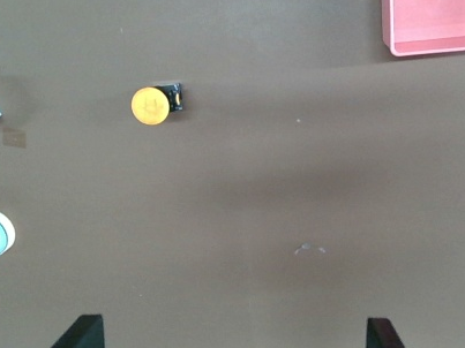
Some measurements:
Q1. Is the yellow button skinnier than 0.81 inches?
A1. no

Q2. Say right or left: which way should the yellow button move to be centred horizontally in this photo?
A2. right

